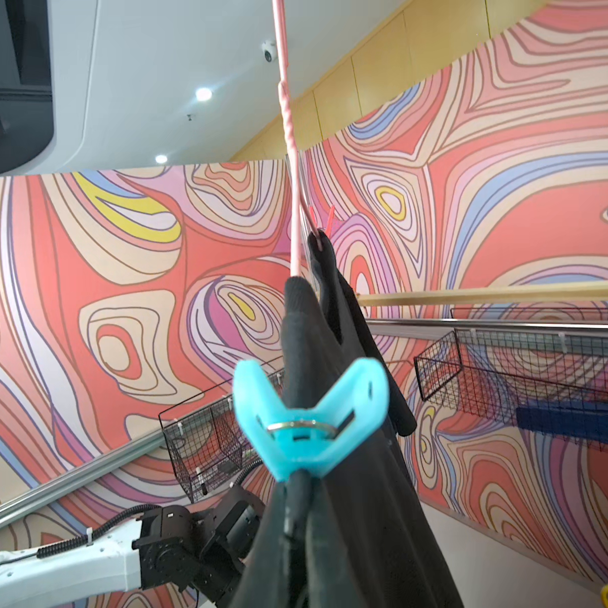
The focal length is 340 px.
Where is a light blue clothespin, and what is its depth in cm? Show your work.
Position in the image: (334, 435)
Endpoints: (238, 421), (384, 418)
Size in pixels = √((384 − 238)² + (421 − 418)²) = 146 px
True size ≈ 3.6 cm
Depth = focal length × true size ÷ size in pixels = 340 × 3.6 ÷ 146 = 8.4 cm
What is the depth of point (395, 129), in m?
0.762
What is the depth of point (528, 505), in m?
0.730
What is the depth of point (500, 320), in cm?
67.6
